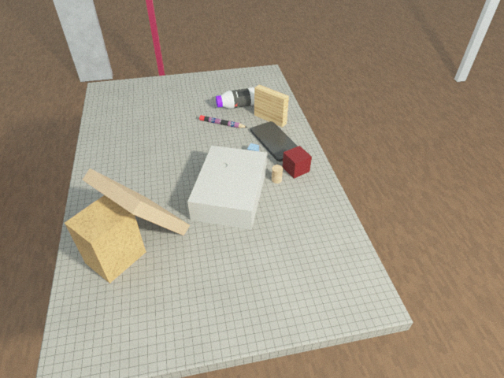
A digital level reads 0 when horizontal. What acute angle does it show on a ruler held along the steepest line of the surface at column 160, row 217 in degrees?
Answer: approximately 90°
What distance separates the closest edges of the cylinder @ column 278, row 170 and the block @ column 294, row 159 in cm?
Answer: approximately 2cm
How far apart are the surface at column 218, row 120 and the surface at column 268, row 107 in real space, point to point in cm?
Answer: approximately 13cm
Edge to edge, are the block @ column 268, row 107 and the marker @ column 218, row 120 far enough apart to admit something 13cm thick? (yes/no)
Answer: no
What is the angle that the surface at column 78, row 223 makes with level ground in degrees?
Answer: approximately 0°
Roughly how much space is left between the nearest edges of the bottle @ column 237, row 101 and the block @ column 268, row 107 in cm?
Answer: approximately 2cm
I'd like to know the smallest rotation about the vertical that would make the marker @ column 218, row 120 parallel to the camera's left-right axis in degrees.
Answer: approximately 18°
